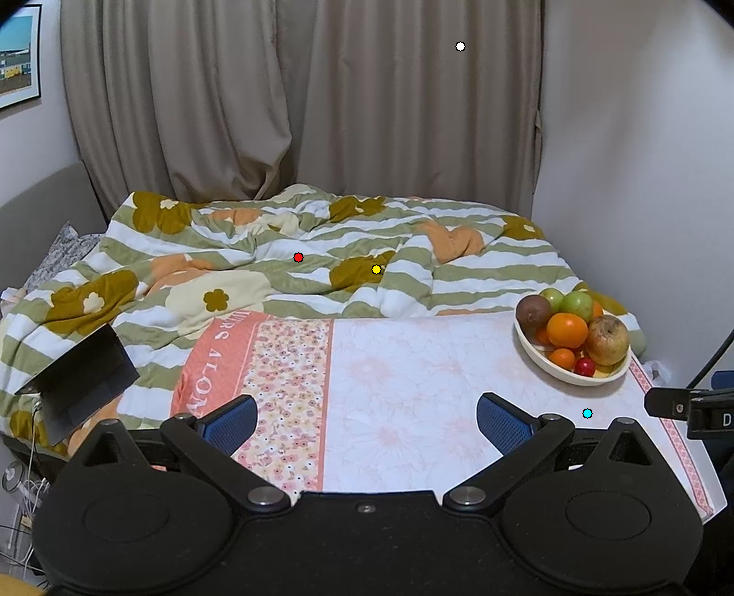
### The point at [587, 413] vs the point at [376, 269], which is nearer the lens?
The point at [587, 413] is nearer the lens.

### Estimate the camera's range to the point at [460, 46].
Maybe 103.6 cm.

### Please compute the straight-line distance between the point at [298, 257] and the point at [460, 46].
Looks like 111.5 cm.

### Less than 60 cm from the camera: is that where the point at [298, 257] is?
No

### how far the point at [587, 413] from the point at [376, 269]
Around 64.2 cm, point to point.

